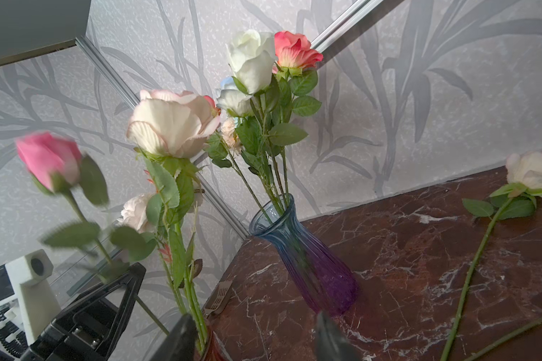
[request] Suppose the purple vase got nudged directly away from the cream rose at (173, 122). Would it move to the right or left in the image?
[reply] right
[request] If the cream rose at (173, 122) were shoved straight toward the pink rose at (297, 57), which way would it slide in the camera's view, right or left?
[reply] right
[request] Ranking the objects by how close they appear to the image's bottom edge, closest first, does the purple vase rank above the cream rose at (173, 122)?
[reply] yes
